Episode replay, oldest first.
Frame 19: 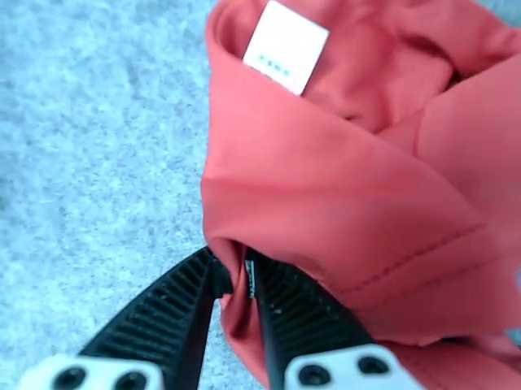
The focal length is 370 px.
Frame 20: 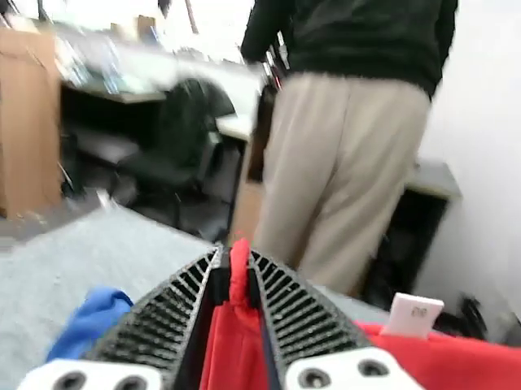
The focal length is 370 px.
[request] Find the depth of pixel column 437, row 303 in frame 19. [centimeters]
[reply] About 11.6 centimetres.
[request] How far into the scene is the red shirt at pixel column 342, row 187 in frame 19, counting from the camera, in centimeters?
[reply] About 10.9 centimetres.
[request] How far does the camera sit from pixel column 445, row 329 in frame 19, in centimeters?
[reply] About 11.7 centimetres.
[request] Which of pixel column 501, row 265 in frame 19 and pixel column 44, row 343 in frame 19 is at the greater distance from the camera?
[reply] Pixel column 44, row 343 in frame 19.
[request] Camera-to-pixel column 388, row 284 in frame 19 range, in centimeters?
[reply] About 11.6 centimetres.
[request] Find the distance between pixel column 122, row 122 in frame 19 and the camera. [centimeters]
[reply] About 11.0 centimetres.
